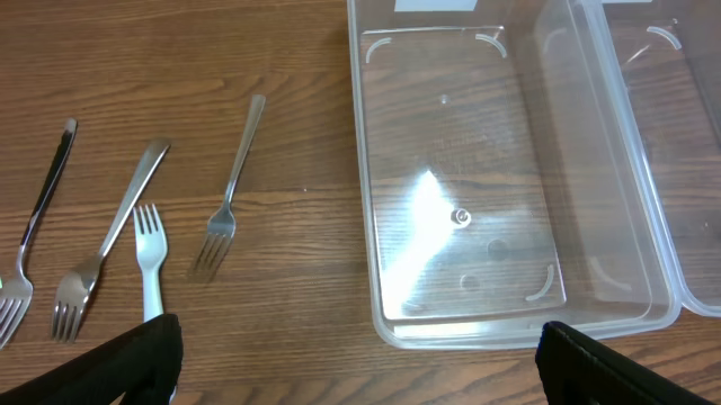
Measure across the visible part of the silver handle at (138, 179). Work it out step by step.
Physical size ≈ 11.0 cm
Edges: (100, 247), (163, 138)
Size in pixels = sqrt((163 - 100)^2 + (247 - 138)^2) = 126 px
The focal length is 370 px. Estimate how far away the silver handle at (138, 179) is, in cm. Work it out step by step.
Distance = focal length * physical size / size in pixels = 370 * 11.0 / 126 = 32.3 cm
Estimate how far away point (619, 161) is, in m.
0.249
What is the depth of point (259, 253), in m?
0.313
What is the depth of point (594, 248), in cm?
32.2
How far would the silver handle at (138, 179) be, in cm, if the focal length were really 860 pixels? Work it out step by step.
Distance = focal length * physical size / size in pixels = 860 * 11.0 / 126 = 75.1 cm
